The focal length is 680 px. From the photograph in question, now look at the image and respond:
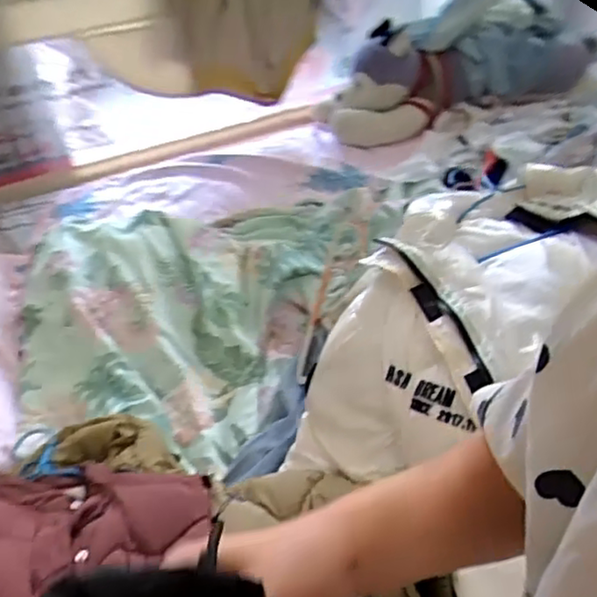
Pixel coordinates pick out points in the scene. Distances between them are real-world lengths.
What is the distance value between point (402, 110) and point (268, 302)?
0.654 metres

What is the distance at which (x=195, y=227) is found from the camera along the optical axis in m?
1.429

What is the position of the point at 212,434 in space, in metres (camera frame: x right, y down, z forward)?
(-0.140, 0.221, 1.106)

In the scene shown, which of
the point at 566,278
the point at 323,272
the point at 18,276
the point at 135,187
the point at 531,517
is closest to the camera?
the point at 531,517

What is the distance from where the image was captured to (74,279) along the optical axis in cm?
134.0

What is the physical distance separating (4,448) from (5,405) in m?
0.147

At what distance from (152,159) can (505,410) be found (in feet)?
4.889

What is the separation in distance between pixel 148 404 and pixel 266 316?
0.893 feet

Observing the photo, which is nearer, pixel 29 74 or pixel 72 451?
pixel 72 451

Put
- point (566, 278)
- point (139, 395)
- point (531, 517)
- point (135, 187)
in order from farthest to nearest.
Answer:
point (135, 187) > point (139, 395) > point (566, 278) > point (531, 517)

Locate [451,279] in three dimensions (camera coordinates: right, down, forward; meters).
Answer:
(0.179, -0.023, 0.797)

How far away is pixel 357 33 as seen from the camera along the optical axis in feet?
5.456

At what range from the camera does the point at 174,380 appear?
3.890ft

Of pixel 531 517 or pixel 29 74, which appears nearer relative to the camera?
pixel 531 517

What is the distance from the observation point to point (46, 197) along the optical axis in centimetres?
164.3

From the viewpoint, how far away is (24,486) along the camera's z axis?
92.5 cm

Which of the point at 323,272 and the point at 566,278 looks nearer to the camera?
the point at 566,278

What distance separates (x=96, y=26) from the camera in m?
1.463

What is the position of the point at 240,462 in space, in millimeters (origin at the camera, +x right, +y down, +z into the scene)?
(-87, 247, 1027)

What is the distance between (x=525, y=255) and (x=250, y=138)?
111.7 centimetres

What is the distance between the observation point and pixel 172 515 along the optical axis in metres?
0.889

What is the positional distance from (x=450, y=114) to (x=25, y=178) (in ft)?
3.387

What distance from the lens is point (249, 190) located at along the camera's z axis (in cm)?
155.1
